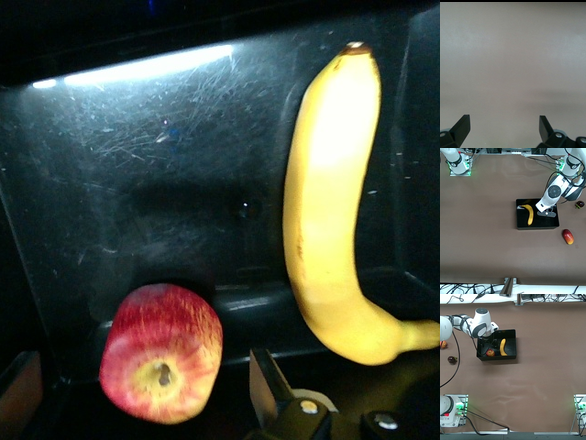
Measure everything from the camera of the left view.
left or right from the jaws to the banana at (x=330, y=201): right
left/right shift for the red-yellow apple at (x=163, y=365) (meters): right by 0.007
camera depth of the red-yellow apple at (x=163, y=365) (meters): 0.183
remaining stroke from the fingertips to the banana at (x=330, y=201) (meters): 0.023
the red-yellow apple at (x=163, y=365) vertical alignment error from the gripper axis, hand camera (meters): down by 0.012
